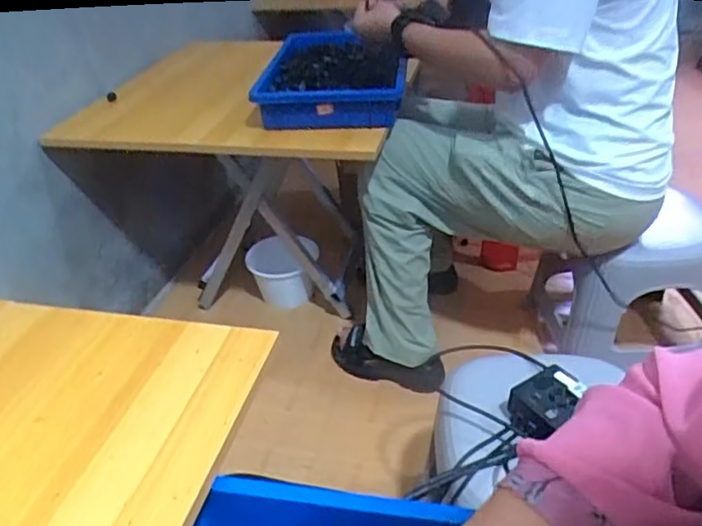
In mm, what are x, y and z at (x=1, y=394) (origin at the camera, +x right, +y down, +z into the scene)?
(-308, 116, 523)

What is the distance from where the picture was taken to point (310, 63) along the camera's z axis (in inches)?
48.27

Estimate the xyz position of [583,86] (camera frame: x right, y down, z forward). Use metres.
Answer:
(0.320, -0.242, 0.815)

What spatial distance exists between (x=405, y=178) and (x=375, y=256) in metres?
0.155

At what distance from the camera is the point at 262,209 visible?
1299 mm

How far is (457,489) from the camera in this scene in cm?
66.2

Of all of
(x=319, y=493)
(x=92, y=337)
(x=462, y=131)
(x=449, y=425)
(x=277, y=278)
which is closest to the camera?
(x=319, y=493)

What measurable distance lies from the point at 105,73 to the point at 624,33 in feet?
3.143

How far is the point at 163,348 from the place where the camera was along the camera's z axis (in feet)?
1.853

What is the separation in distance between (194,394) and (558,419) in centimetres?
40.2

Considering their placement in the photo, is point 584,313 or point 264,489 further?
point 584,313

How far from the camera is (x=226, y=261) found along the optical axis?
1403 mm

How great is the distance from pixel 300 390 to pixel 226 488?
78.1 cm

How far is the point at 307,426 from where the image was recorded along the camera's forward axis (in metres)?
1.131

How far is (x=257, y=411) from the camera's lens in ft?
3.947

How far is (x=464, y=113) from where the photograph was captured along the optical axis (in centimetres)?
109.0

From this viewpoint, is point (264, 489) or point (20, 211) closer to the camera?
point (264, 489)

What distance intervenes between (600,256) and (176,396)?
0.747 m

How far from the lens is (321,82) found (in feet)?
3.892

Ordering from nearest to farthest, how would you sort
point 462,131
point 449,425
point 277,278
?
point 449,425 → point 462,131 → point 277,278

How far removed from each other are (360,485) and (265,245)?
0.586 m

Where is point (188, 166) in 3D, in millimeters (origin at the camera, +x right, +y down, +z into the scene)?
(-349, -208, 1275)
